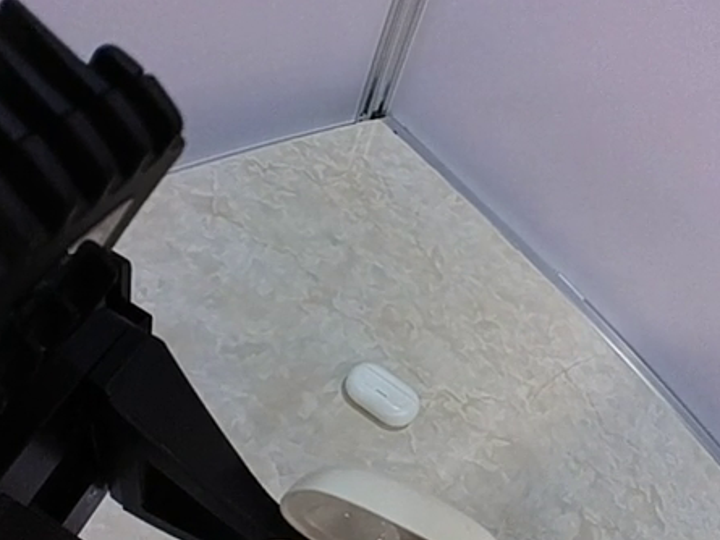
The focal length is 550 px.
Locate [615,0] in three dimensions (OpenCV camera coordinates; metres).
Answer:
(0.254, -0.280, 0.476)

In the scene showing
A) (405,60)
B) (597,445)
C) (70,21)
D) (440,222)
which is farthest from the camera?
(405,60)

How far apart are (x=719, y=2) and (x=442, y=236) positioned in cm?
39.3

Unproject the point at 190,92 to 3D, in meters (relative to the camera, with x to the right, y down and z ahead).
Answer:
(-0.194, -0.201, 0.587)

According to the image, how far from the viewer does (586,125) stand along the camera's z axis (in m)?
0.558

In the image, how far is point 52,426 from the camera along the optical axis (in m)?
0.099

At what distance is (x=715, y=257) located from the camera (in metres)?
0.483

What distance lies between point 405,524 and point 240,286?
43.6 centimetres

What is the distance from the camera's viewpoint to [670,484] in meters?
0.470

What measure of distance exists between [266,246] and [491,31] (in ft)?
1.206

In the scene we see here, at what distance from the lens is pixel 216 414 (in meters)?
0.423

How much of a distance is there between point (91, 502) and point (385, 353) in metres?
0.384

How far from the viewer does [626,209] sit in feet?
1.813

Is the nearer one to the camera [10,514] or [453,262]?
[10,514]

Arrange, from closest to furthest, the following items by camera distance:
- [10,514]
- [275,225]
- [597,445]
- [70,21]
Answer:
[10,514], [70,21], [597,445], [275,225]

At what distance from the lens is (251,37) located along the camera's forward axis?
586 millimetres

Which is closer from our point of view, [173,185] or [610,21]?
[610,21]

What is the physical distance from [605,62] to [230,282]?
44.2 cm

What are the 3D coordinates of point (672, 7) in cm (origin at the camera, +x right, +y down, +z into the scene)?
(29.4, -26.0, 43.2)

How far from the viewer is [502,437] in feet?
1.540

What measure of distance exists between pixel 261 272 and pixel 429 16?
1.346 feet

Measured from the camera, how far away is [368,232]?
1.974 ft

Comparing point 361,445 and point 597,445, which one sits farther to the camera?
point 597,445
